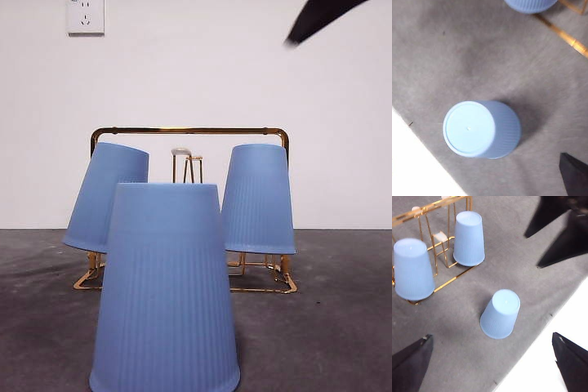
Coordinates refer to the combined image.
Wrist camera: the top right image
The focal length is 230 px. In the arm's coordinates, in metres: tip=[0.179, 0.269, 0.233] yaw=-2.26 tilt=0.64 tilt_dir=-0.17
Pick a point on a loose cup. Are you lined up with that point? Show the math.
Loose cup: pixel (481, 130)
Where the gripper would land if lowered vertically: (526, 153)
Offset right in the image ≈ -0.029 m
Offset up in the image ≈ 0.024 m
Image right, in the arm's axes = (cos(yaw), sin(yaw)) = (cos(-2.26), sin(-2.26)) = (-0.636, -0.772)
Image up, in the arm's axes = (-sin(yaw), cos(yaw)) = (0.772, -0.636)
Move = offset right × image right + offset up × image up = -0.029 × (-0.636, -0.772) + 0.024 × (0.772, -0.636) = (0.037, 0.007) m
Goal = tip + move = (0.179, 0.269) + (0.037, 0.007) = (0.216, 0.276) m
Distance to move = √(0.037² + 0.007²) = 0.038 m
Lined up (within 0.02 m)? 0.038 ≥ 0.02, so no
